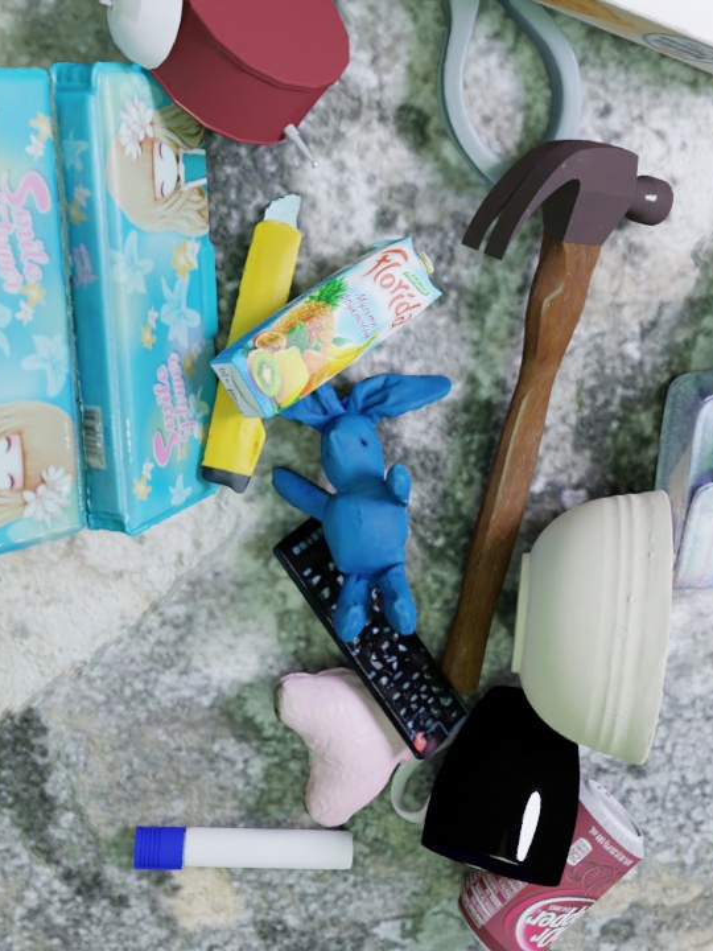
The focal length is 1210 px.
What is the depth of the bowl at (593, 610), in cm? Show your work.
Endpoints: (648, 491), (626, 762)
Actual size ≈ 15.1 cm
Size in pixels = √((648 - 626)² + (762 - 491)²) = 272 px
Distance from the camera = focal length · actual size / size in pixels = 1210 · 15.1 / 272 = 67.2 cm
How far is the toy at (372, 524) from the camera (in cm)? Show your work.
Endpoints: (384, 373), (343, 641)
Actual size ≈ 14.7 cm
Size in pixels = √((384 - 343)² + (641 - 373)²) = 271 px
Distance from the camera = focal length · actual size / size in pixels = 1210 · 14.7 / 271 = 65.6 cm
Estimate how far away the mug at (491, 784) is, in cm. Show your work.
Endpoints: (521, 689), (466, 864)
Actual size ≈ 11.0 cm
Size in pixels = √((521 - 466)² + (864 - 689)²) = 183 px
Distance from the camera = focal length · actual size / size in pixels = 1210 · 11.0 / 183 = 72.7 cm
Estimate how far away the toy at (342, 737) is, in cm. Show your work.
Endpoints: (294, 672), (341, 825)
Actual size ≈ 9.5 cm
Size in pixels = √((341 - 294)² + (825 - 672)²) = 160 px
Distance from the camera = focal length · actual size / size in pixels = 1210 · 9.5 / 160 = 71.8 cm
